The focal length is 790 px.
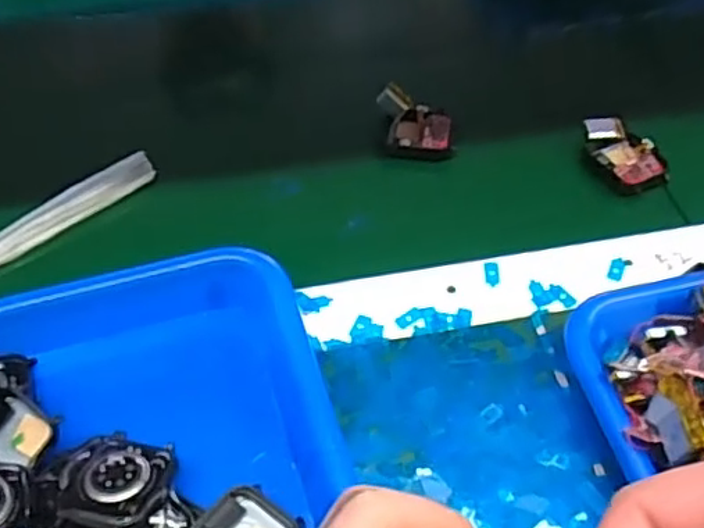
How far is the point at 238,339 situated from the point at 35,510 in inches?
4.72

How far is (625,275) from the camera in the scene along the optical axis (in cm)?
41.6

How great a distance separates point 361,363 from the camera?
382 mm

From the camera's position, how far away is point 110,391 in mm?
378

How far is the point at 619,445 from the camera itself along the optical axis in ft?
1.066

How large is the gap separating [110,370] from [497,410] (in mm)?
187

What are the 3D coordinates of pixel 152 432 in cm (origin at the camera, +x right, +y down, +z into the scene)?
(-9.2, 7.9, 36.5)

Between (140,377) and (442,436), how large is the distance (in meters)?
0.148

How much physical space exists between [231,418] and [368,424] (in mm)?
64

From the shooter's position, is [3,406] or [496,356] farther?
[496,356]

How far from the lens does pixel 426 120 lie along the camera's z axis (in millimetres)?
491

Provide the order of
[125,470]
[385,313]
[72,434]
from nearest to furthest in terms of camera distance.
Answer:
1. [125,470]
2. [72,434]
3. [385,313]

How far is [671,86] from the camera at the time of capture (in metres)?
1.470

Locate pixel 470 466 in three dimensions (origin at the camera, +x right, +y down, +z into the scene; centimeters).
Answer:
(5.3, 9.0, 34.6)

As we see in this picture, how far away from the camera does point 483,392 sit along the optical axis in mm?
371

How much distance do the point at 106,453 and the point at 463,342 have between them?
0.569 feet

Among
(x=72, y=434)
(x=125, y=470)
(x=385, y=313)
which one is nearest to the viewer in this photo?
(x=125, y=470)

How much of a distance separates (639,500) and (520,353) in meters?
0.174

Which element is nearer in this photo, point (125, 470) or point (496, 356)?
point (125, 470)

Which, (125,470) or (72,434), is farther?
(72,434)

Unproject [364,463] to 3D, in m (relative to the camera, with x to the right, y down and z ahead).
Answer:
(0.006, 0.089, 0.347)

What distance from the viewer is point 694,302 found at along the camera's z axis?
36.3 centimetres

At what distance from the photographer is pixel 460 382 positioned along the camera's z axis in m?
0.376
